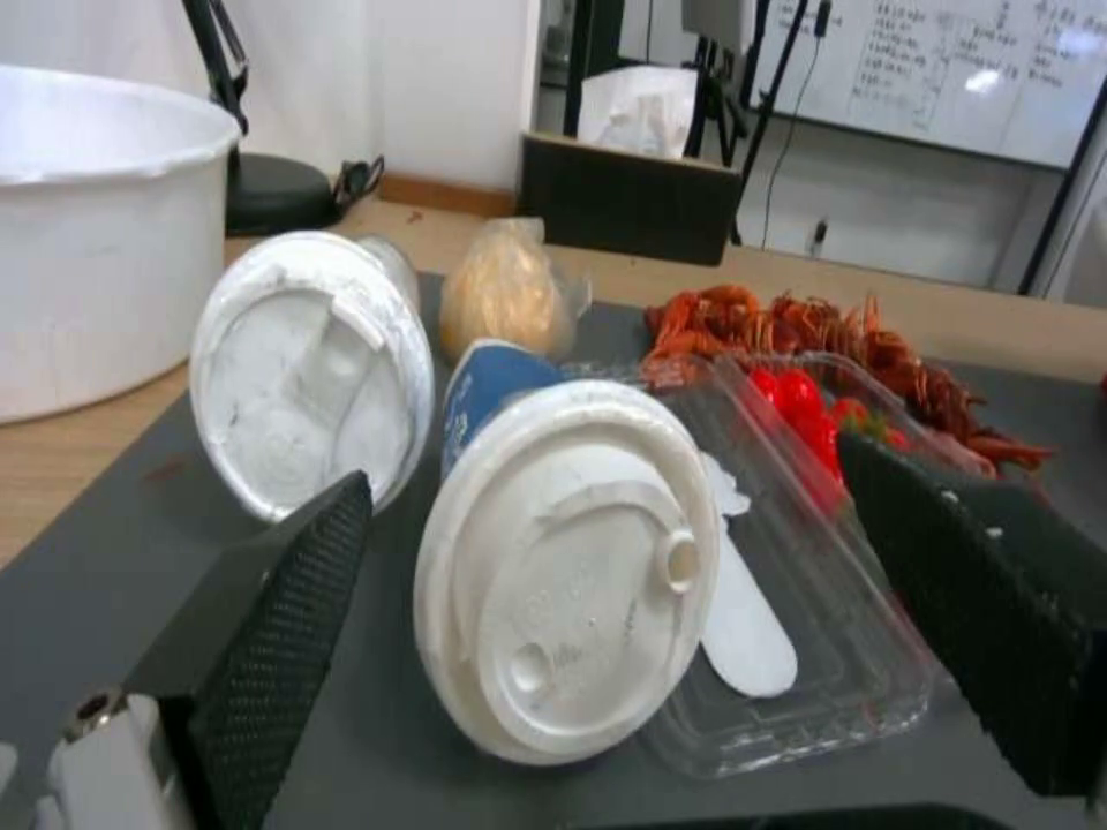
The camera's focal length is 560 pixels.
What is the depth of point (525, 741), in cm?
14.8
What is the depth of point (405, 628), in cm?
20.1
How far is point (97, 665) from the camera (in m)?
0.176
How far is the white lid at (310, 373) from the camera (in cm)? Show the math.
True size: about 8.3 cm
Endpoints: (190, 387), (432, 360)
Size in the image = sqrt((432 - 190)^2 + (387 - 360)^2) = 244 px
Depth = focal length * true size / size in the image = 560 * 8.3 / 244 = 19.0 cm
